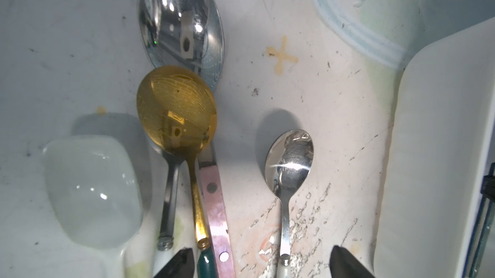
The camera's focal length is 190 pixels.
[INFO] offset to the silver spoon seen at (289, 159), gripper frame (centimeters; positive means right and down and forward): (+1.6, -2.6, +3.7)
